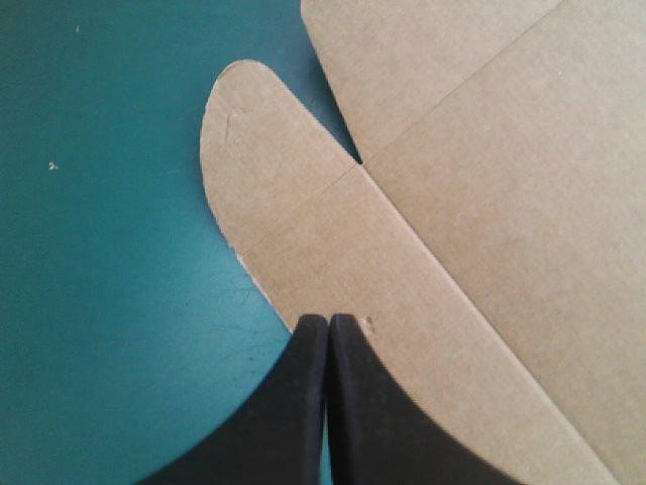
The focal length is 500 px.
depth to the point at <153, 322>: 30.5 centimeters
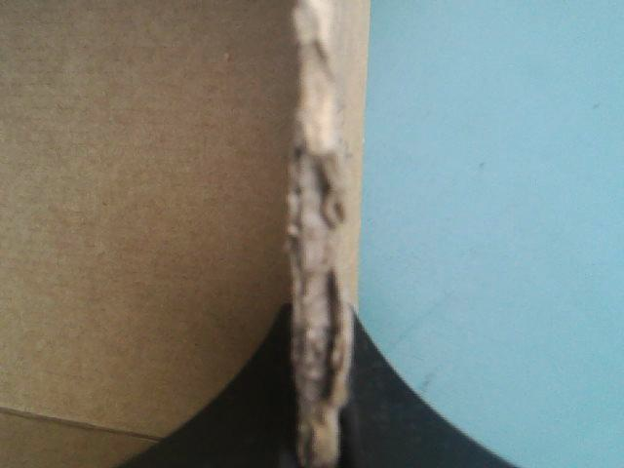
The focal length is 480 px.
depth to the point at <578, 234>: 31.3 centimeters
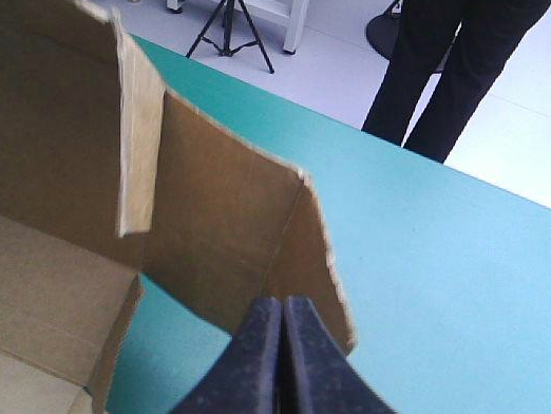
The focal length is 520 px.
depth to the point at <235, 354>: 9.2 centimeters
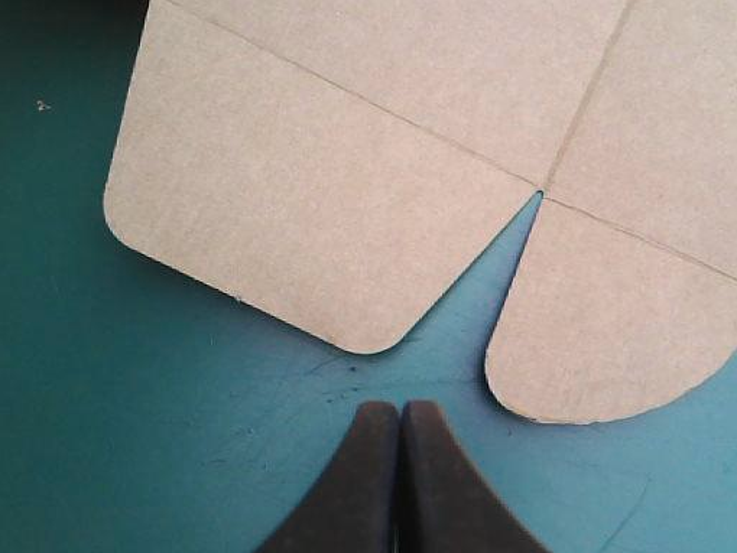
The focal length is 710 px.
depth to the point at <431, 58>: 29.3 centimeters
